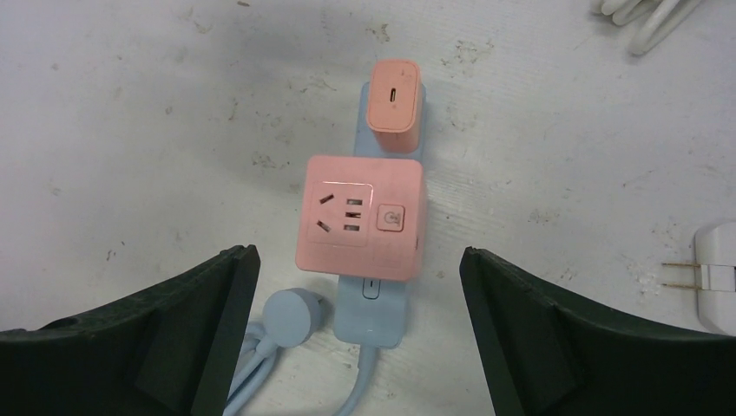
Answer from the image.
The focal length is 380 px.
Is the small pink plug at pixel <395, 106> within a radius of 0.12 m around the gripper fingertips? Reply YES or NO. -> YES.
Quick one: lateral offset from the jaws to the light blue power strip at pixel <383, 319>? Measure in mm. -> Looks like 14 mm to the right.
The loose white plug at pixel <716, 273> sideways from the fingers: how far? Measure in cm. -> My estimate is 20.3 cm to the right.
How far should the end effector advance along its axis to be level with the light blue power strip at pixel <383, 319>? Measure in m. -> About 0.015 m, forward only.
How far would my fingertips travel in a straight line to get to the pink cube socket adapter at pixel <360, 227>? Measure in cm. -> roughly 3.4 cm
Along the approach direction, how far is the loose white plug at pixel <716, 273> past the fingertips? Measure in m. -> About 0.025 m.
